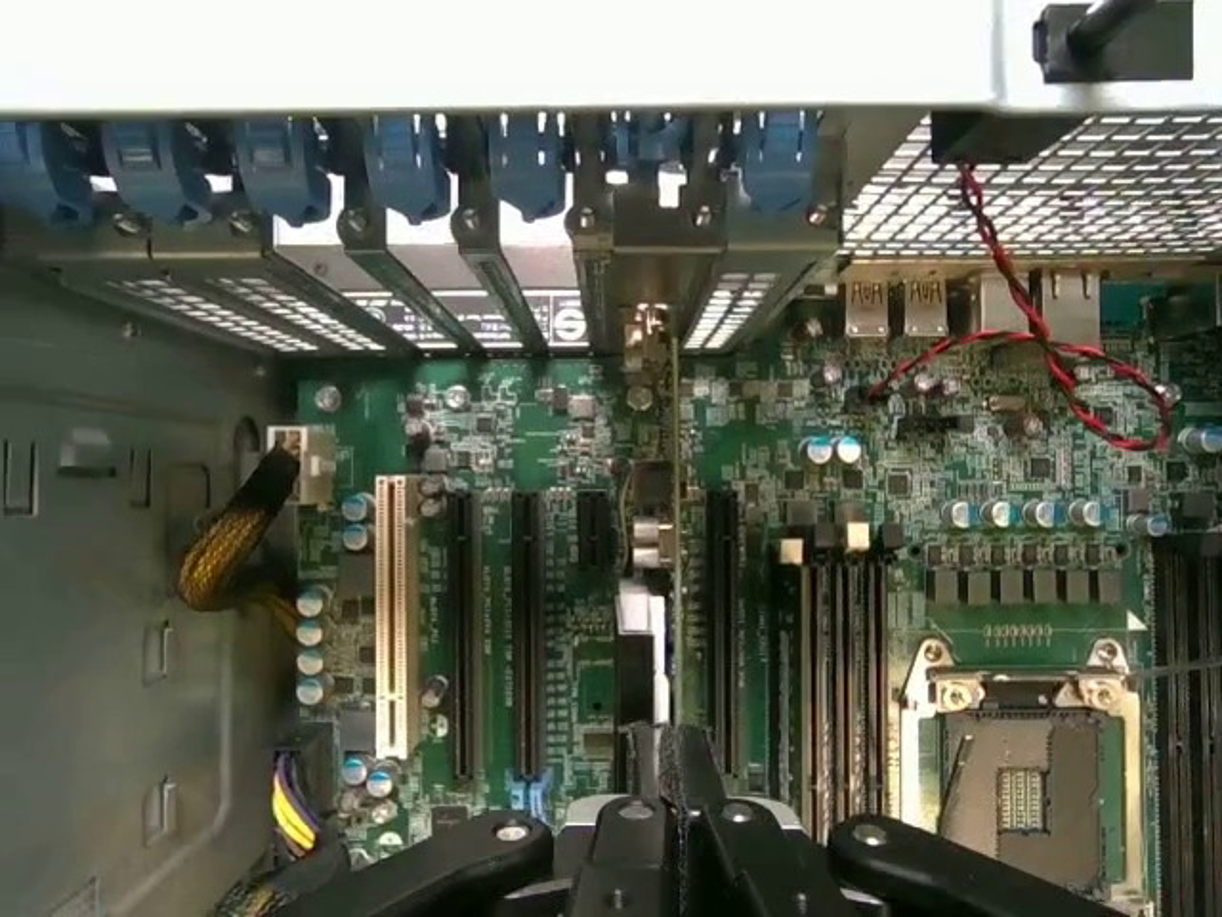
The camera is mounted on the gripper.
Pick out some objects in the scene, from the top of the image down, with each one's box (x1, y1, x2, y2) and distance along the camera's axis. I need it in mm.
1. blue plastic clip: [739, 111, 819, 214], 117 mm
2. blue plastic clip: [487, 113, 565, 222], 118 mm
3. blue plastic clip: [613, 113, 689, 168], 126 mm
4. blue plastic clip: [363, 115, 451, 225], 119 mm
5. blue plastic clip: [233, 118, 330, 225], 119 mm
6. blue plastic clip: [0, 120, 94, 227], 120 mm
7. blue plastic clip: [101, 122, 212, 225], 119 mm
8. green motherboard: [296, 309, 1218, 913], 240 mm
9. black yellow cable bundle: [178, 447, 300, 632], 175 mm
10. black yellow cable bundle: [271, 755, 321, 858], 202 mm
11. blue plastic clip: [527, 768, 552, 823], 237 mm

